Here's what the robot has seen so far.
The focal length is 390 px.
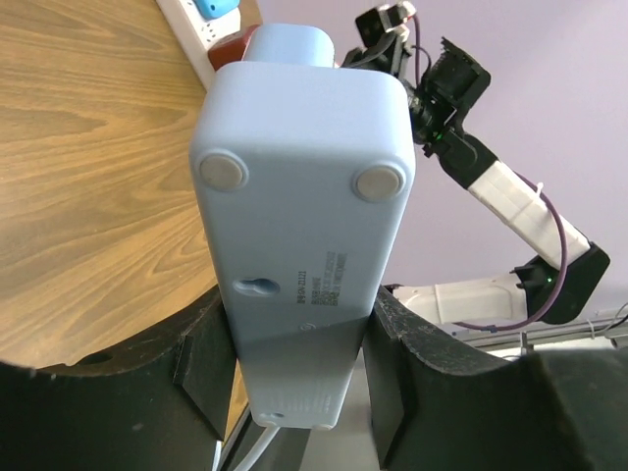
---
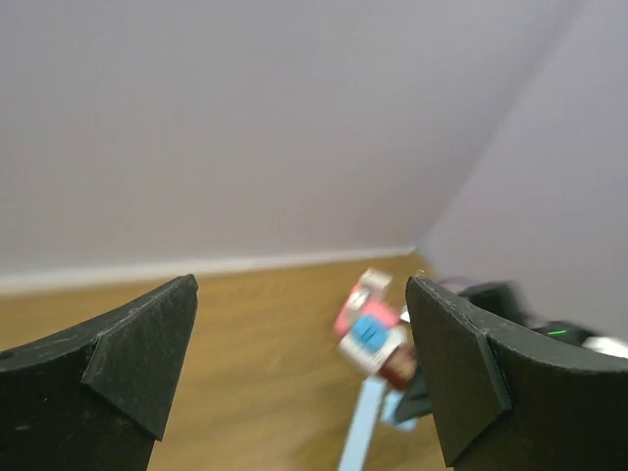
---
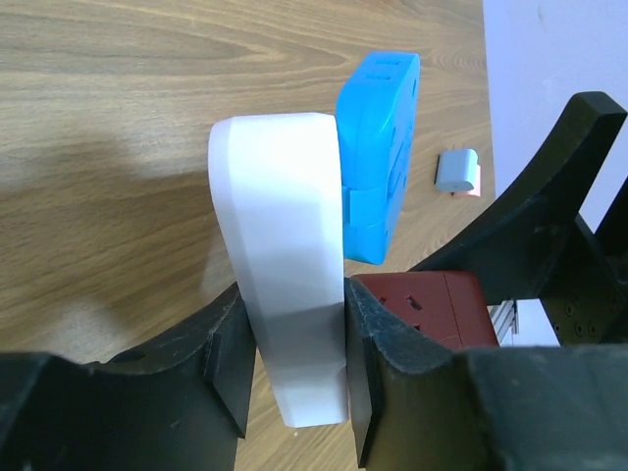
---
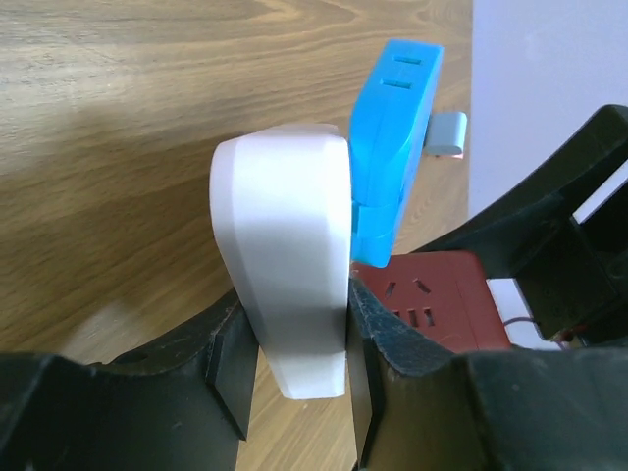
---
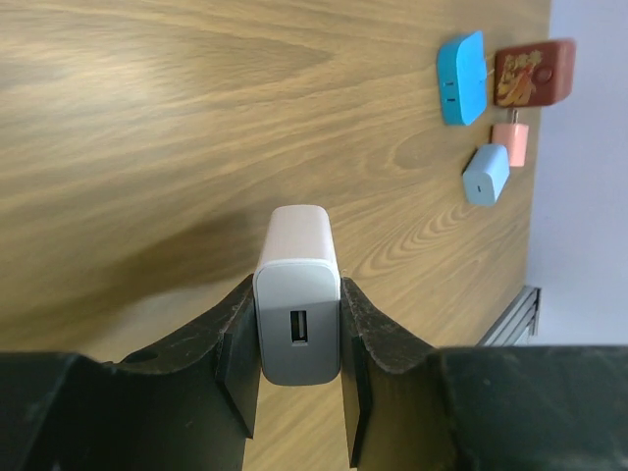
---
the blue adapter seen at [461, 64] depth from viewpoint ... 287 mm.
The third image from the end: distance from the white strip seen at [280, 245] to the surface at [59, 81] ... 130 mm.
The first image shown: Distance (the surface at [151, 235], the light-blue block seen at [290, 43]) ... 285 mm.
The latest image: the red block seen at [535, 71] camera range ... 350 mm.
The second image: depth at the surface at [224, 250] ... 800 mm.
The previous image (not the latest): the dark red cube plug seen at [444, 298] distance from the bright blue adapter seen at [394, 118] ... 86 mm.
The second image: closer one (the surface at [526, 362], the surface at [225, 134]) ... The surface at [526, 362].
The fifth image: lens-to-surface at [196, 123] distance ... 158 mm.
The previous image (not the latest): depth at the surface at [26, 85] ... 117 mm.
